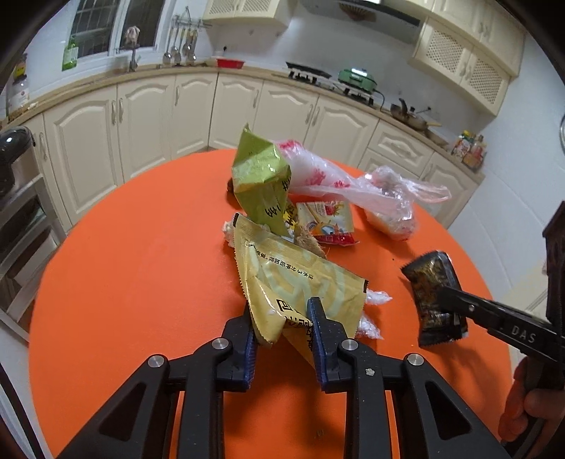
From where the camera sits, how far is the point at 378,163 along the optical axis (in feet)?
4.472

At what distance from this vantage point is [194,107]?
1232 millimetres

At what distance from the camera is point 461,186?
1.172m

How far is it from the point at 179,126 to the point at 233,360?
1530 mm

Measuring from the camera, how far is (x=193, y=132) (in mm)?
1374

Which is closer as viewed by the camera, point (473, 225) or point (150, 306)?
point (150, 306)

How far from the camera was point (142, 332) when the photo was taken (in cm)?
17.6

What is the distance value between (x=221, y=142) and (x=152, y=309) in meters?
1.814

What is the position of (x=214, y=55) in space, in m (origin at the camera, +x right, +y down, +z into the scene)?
(-0.692, -1.835, 1.561)

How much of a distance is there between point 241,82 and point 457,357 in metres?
1.855

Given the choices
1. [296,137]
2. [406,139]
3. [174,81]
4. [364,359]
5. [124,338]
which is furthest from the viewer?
[296,137]

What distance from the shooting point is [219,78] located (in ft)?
4.468

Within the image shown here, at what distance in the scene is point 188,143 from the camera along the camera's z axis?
1395 millimetres

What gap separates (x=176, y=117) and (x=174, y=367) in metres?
1.494

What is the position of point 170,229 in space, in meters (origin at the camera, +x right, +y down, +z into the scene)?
(-0.154, -0.017, 0.276)

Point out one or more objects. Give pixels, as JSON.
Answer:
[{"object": "tan-gold noodle packet", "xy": [293, 279]}, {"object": "small red-and-yellow sachet", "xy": [327, 222]}, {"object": "green foil bag", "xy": [261, 177]}]

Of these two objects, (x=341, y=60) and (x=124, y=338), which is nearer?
(x=124, y=338)

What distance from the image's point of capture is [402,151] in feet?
4.096
